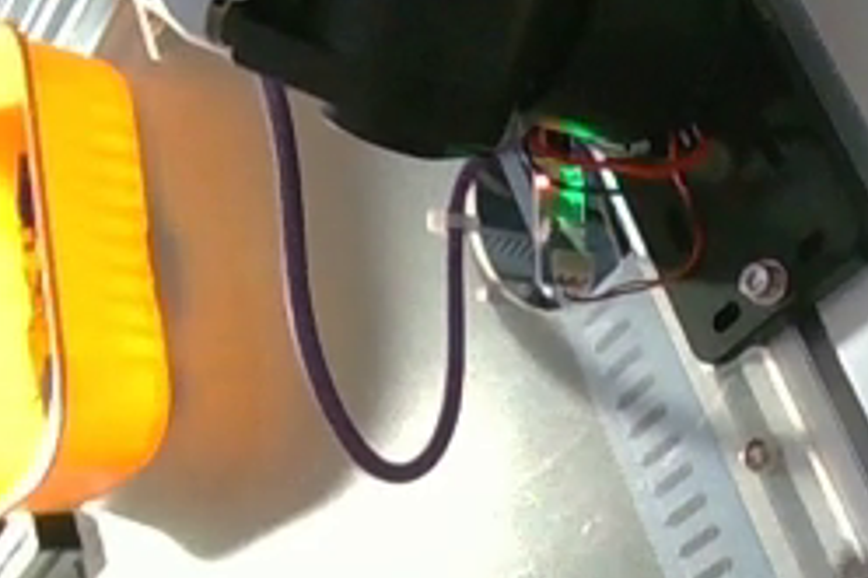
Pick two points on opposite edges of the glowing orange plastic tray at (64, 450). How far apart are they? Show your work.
True size ≈ 24.1 cm
Edge pixels: (9, 27), (63, 511)
Apparent size = sqrt((63 - 9)^2 + (511 - 27)^2) = 487 px
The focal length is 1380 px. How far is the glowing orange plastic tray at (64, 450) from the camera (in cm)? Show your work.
Depth = focal length * true size / apparent size = 1380 * 24.1 / 487 = 68.3 cm
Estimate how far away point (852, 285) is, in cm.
38.4
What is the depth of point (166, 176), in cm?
68.2
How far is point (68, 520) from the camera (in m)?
0.756
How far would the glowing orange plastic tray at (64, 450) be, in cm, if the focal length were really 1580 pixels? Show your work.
Depth = focal length * true size / apparent size = 1580 * 24.1 / 487 = 78.2 cm
